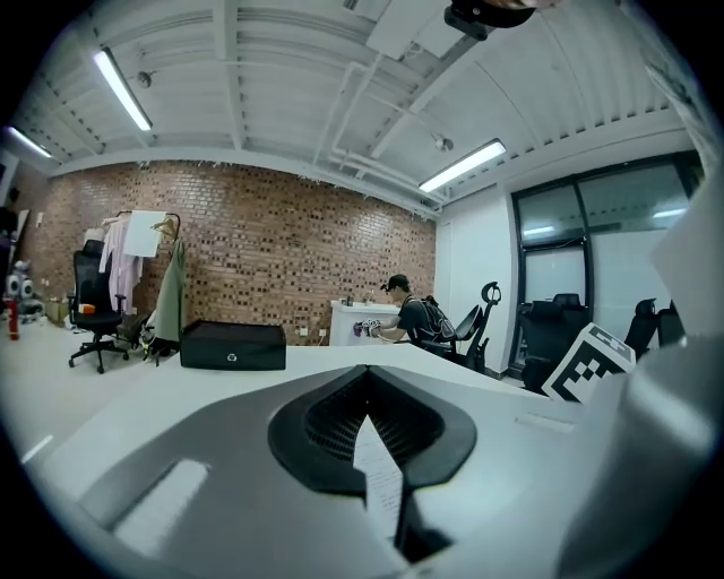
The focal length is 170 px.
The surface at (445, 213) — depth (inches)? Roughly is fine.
110
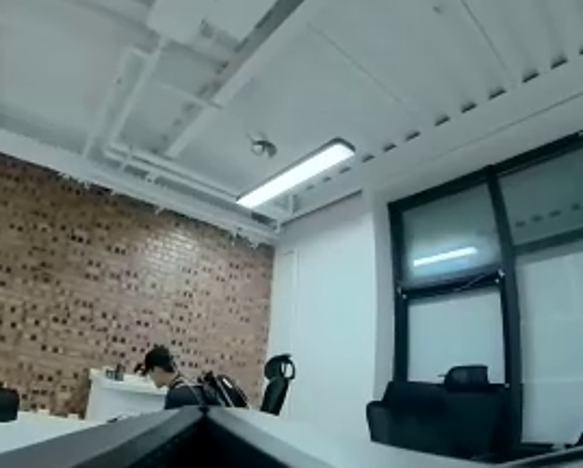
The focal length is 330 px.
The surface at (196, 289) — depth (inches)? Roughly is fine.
120
